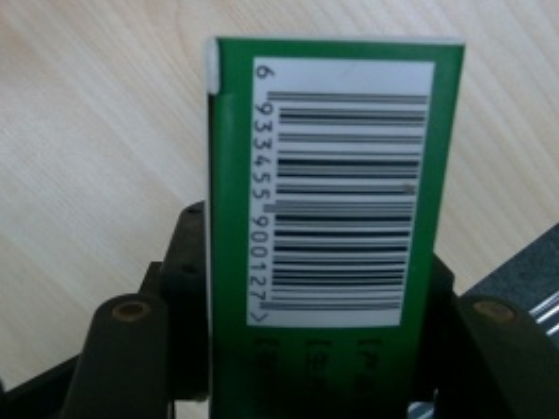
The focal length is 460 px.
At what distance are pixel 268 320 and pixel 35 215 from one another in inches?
7.84

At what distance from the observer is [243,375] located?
72 millimetres

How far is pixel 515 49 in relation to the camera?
0.746 feet

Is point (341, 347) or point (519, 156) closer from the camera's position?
point (341, 347)

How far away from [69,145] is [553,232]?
3.459 feet

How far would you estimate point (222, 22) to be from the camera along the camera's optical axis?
210 millimetres

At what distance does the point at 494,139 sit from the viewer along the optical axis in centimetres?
23.9

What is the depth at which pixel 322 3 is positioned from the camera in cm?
21.2

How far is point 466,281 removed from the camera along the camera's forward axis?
261 millimetres

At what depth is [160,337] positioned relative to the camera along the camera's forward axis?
2.63 inches

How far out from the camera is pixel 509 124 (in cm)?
23.8

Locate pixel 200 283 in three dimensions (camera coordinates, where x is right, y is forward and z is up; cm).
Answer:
(-1.4, 8.0, -1.3)

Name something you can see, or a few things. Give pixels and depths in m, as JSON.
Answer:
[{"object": "carton", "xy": [336, 198], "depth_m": 0.065}]

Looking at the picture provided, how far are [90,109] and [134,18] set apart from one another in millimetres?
47

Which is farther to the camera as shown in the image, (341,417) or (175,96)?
(175,96)

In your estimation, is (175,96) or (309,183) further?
(175,96)

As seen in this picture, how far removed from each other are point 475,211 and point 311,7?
133 millimetres

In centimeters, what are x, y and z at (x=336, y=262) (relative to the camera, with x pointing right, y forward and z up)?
(0.8, 6.8, -0.8)
